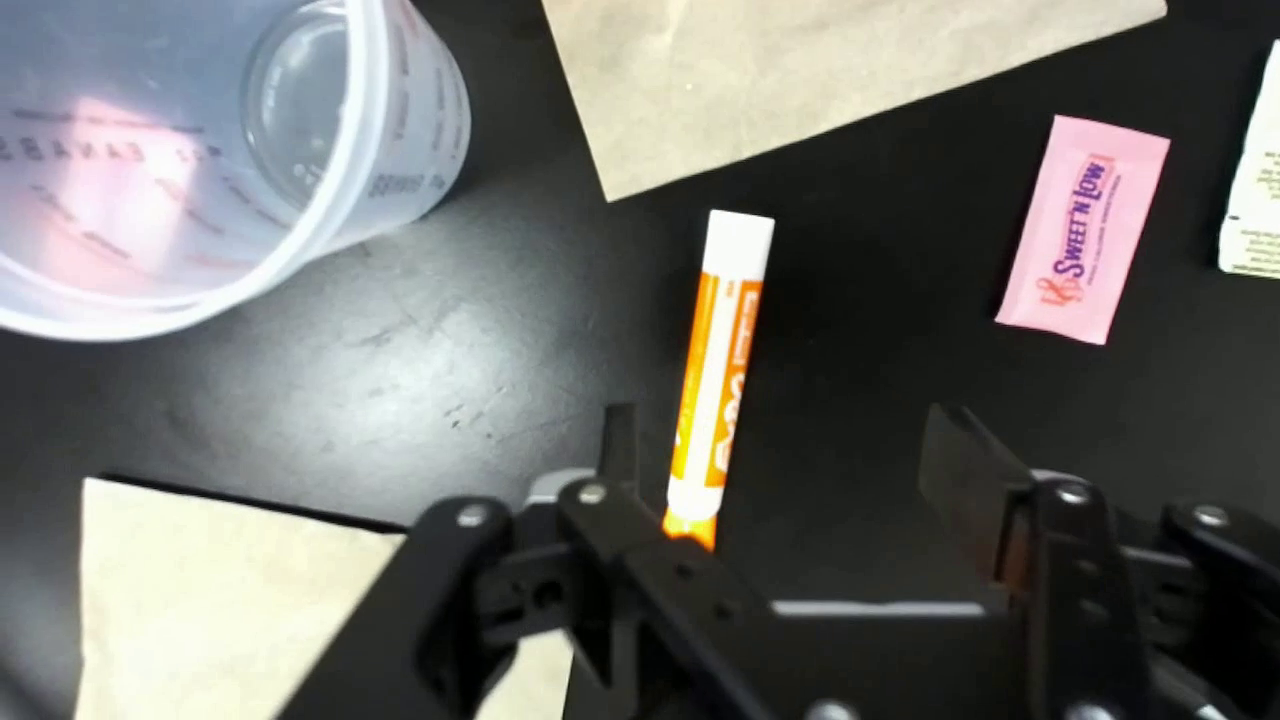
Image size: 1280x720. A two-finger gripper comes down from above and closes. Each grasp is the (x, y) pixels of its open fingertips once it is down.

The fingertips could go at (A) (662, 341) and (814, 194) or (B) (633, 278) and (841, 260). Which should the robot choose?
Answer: B

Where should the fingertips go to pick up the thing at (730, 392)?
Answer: [[648, 364], [777, 384]]

